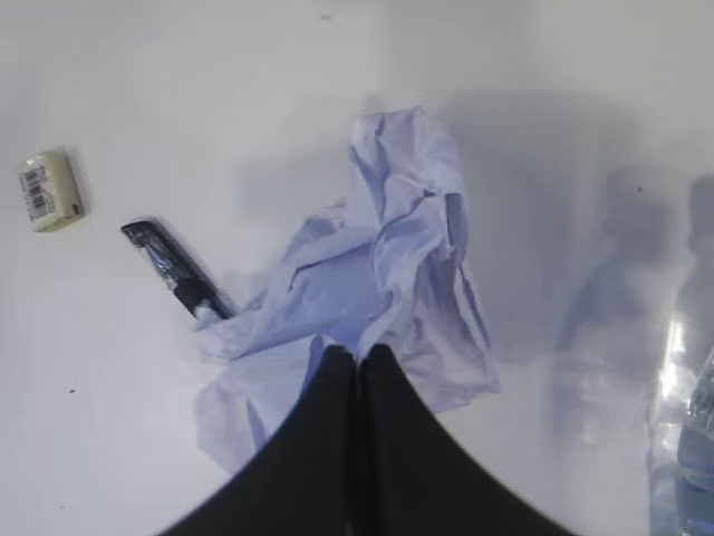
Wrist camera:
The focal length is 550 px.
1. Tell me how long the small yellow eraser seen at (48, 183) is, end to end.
3.5 cm
